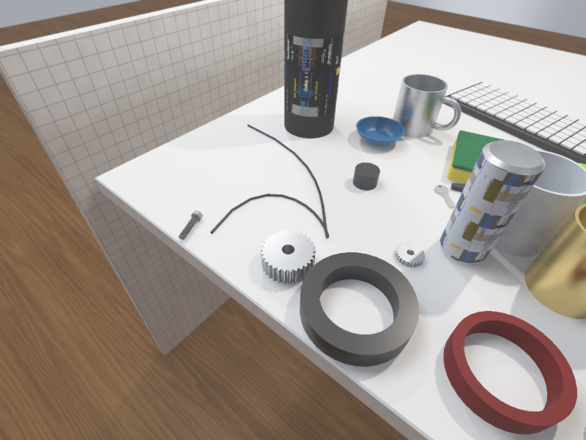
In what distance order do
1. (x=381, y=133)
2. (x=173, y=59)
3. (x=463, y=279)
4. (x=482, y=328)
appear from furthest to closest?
(x=173, y=59)
(x=381, y=133)
(x=463, y=279)
(x=482, y=328)

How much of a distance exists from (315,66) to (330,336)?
37.7 cm

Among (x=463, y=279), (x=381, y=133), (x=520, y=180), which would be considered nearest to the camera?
(x=520, y=180)

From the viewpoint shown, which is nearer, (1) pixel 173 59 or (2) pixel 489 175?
(2) pixel 489 175

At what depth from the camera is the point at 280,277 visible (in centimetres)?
36.0

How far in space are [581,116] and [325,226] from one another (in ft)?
1.959

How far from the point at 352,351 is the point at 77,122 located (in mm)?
555

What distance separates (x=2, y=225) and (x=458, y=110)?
177.8 cm

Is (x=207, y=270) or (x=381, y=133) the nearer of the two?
(x=207, y=270)

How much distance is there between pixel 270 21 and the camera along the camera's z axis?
0.780 m

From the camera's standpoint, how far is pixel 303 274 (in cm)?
36.5

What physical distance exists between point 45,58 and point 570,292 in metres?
0.705

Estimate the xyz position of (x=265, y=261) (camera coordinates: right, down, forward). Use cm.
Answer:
(-2.9, 4.3, 35.8)

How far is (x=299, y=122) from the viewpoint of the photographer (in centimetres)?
55.8

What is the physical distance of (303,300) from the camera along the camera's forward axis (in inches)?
12.76

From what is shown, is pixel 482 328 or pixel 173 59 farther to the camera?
pixel 173 59

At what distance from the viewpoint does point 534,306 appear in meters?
0.352

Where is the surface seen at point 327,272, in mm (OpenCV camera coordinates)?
(36, 53, 348)

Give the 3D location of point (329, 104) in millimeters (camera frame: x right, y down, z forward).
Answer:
(58, -184, 544)

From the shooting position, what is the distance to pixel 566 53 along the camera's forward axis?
898 mm

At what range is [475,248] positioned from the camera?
366 millimetres

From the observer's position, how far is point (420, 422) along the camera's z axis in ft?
0.897

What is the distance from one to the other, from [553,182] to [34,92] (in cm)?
70.1
